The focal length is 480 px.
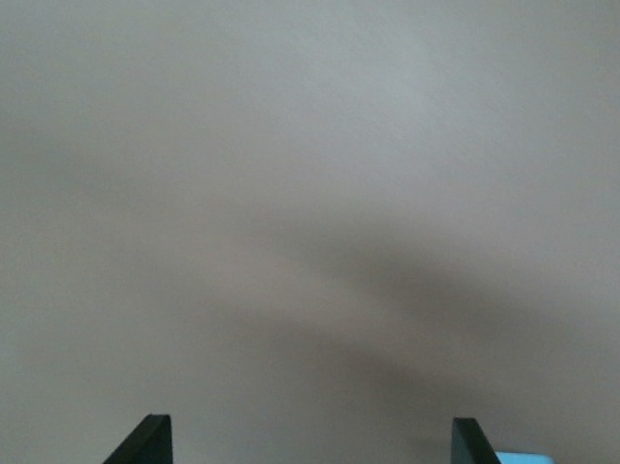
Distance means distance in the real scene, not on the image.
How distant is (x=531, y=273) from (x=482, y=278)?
3.6 centimetres

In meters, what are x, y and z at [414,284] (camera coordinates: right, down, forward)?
(0.081, 0.041, 0.360)

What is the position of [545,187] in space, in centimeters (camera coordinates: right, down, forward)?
(16.8, -3.2, 32.8)

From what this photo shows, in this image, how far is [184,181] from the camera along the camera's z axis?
383 mm

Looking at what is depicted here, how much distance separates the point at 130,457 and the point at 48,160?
1.132ft

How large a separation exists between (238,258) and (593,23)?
304 millimetres

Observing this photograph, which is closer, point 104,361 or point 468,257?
point 468,257

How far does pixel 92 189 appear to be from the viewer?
1.312 ft

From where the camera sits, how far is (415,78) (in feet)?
1.096

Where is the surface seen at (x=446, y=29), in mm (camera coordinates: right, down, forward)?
(94, -139, 324)

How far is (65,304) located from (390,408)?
0.961 ft

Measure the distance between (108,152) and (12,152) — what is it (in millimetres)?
86

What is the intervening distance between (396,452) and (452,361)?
0.312 ft

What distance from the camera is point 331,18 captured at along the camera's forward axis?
1.111 feet

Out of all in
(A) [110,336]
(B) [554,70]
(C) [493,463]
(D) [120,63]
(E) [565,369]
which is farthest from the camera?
(A) [110,336]

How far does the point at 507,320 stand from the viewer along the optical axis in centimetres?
35.0

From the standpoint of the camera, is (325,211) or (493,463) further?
(325,211)

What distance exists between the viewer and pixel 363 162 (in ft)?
1.154

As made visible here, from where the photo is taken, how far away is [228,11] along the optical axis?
352mm

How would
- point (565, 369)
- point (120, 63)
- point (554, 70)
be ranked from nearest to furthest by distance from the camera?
point (554, 70)
point (565, 369)
point (120, 63)

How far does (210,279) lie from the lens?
1.290 ft

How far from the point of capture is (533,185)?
0.330m

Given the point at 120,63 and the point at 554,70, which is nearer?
the point at 554,70
